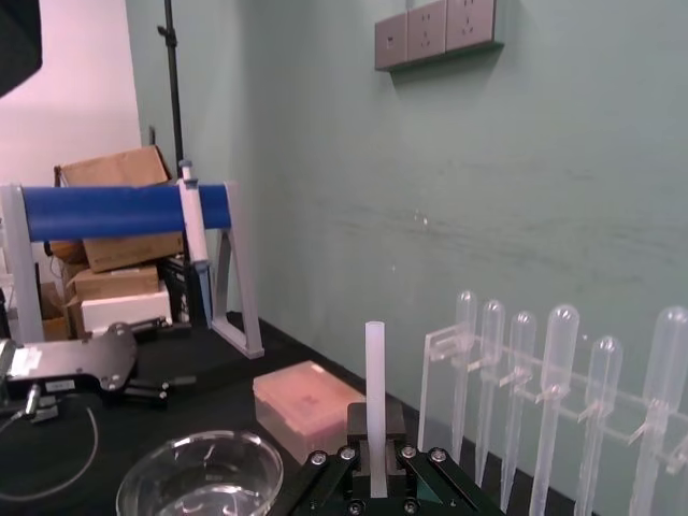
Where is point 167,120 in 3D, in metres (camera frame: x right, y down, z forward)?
(-0.851, -0.677, 1.977)

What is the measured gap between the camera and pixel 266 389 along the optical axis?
483 mm

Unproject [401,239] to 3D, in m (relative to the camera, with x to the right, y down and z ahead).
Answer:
(0.111, -0.054, 0.888)

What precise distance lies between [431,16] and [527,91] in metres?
0.213

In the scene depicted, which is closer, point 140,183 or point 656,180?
point 656,180

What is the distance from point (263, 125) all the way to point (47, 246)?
1567 mm

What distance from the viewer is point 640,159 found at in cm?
53.4

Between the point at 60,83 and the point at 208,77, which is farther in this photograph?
the point at 60,83

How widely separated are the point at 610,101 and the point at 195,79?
1509 mm

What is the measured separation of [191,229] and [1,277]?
1119 mm

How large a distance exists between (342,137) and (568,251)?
1.868ft

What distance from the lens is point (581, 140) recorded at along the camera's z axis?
585mm

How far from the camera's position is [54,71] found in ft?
6.837

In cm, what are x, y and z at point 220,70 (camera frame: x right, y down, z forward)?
(-43.5, -66.4, 143.5)

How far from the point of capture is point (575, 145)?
0.592 meters

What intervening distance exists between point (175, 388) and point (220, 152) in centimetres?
129.7

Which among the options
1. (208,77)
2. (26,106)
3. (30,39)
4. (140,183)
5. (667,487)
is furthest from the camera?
(26,106)

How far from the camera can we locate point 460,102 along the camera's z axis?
2.384 ft

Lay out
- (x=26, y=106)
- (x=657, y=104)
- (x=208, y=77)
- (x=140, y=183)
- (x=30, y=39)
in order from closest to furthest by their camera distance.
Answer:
(x=657, y=104)
(x=30, y=39)
(x=208, y=77)
(x=140, y=183)
(x=26, y=106)

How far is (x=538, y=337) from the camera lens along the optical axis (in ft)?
2.232

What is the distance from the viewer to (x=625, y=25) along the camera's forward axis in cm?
52.6

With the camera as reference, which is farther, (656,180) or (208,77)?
(208,77)

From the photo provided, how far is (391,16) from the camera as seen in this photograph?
769 mm
